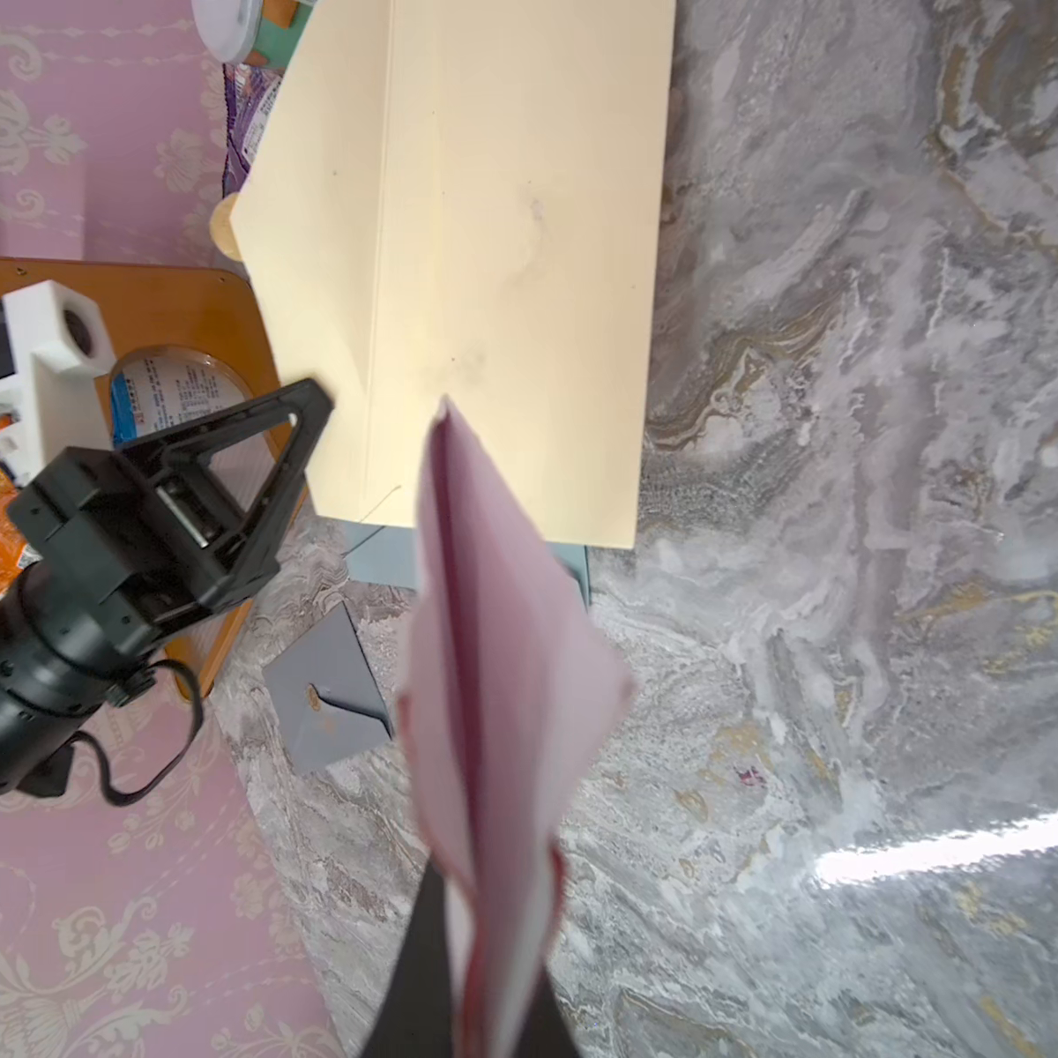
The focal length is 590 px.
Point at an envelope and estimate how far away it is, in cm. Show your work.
Position in the image: (486, 239)
Opposite edges: (247, 272), (653, 300)
Span in the image = √((653 - 247)² + (300 - 272)²) = 407 px
Real span ≈ 16.0 cm
Distance = focal length × real span / span in the image = 590 × 16.0 / 407 = 23.2 cm
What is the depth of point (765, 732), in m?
0.24
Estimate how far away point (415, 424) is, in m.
0.24
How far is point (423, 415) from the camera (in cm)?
23.7
